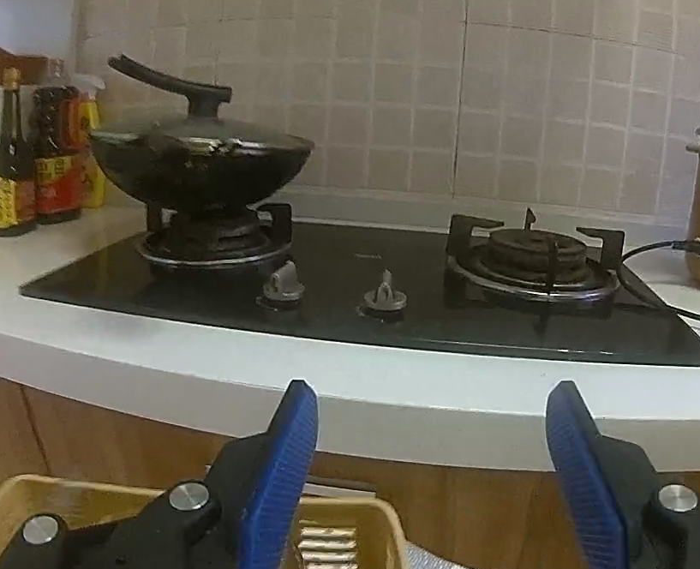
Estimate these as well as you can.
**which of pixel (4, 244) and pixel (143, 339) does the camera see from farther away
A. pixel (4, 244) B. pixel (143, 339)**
A.

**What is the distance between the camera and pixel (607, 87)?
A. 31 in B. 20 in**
A.

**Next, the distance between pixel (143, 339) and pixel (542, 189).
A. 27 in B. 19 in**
A.

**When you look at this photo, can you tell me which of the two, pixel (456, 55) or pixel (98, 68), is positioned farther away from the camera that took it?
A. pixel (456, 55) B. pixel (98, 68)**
B.

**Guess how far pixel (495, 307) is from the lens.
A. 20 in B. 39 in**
A.

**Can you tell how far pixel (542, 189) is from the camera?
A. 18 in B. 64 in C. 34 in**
C.

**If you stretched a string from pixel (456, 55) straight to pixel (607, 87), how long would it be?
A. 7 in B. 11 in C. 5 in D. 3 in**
B.

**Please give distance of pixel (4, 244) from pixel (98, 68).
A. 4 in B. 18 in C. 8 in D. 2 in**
B.

